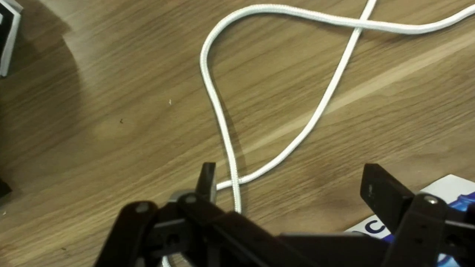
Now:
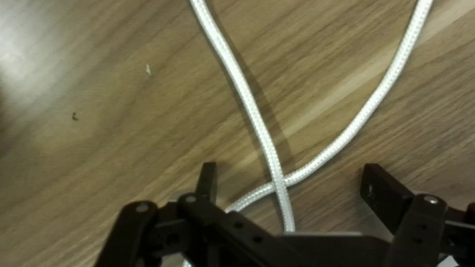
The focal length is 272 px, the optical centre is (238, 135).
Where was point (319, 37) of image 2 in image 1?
[270, 100]
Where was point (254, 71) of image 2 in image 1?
[230, 113]
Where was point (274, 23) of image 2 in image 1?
[245, 88]
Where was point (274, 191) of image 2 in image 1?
[231, 186]
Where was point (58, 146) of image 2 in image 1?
[107, 136]
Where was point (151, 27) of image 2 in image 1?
[177, 79]
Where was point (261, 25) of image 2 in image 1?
[238, 88]
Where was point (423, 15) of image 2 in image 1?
[328, 98]
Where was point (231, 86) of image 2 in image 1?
[216, 119]
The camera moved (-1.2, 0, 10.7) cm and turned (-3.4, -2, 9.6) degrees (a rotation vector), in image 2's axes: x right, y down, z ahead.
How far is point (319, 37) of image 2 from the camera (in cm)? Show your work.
Match in image 1: (270, 100)
Lens distortion: small
Corrected for the turn = (270, 100) rotated by (3.4, 2, -9.6) degrees = (272, 78)
Shift in x = 272 - 319 = -47 px
Pixels from centre = 272 - 238 = 34 px
Depth = (focal length · move right - pixels from centre · move ahead) / shift = (272 · (-1.2) - 34 · 10.7) / (-47) = (-326.4 - 363.8) / (-47) = -690.2 / (-47) = 14.7 cm
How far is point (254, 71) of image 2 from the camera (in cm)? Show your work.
Match in image 1: (230, 113)
Lens distortion: small
Corrected for the turn = (230, 113) rotated by (3.4, 2, -9.6) degrees = (235, 98)
Shift in y = 98 - 71 = 27 px
Pixels from centre = 98 - 135 = -37 px
Depth = (focal length · move down - pixels from centre · move ahead) / shift = (272 · 0 - (-37) · 10.7) / 27 = (0 - (-395.9)) / 27 = 395.9 / 27 = 14.7 cm
